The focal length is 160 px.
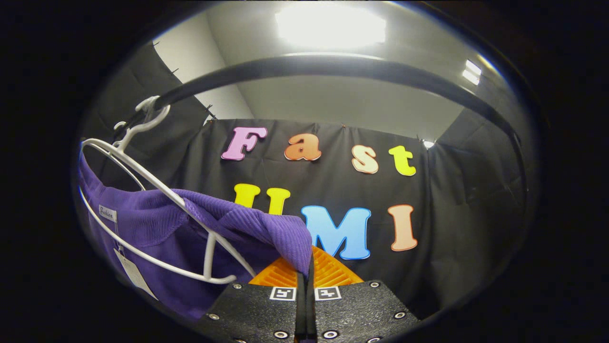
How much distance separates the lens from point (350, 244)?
0.620 metres

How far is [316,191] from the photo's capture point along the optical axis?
765 mm

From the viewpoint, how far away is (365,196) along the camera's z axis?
750 millimetres

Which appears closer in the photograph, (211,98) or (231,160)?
(231,160)

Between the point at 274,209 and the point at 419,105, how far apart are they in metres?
2.588

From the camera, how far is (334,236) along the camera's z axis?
645 millimetres

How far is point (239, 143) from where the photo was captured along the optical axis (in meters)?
0.934

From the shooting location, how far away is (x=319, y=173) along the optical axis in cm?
82.0

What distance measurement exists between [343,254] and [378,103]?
2319 mm

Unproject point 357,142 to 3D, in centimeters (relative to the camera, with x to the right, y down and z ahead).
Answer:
(35.4, -25.0, 96.7)

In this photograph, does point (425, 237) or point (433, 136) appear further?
point (433, 136)

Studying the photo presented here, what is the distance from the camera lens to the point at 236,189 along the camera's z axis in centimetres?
77.1

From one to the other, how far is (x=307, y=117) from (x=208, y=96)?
5.527 ft

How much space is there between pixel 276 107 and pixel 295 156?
191.2 centimetres

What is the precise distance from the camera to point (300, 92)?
1.962 m

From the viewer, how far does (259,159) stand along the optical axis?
86.8 centimetres

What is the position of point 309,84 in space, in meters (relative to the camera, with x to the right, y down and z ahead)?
(0.054, -1.446, 1.796)

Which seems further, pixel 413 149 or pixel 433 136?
pixel 433 136

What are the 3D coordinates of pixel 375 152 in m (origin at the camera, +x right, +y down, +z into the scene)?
(0.466, -0.170, 0.925)

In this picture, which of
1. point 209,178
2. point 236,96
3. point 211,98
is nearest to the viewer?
point 209,178

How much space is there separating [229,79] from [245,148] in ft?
2.968

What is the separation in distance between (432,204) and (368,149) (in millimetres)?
589

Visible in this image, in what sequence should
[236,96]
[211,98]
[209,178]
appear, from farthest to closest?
1. [236,96]
2. [211,98]
3. [209,178]
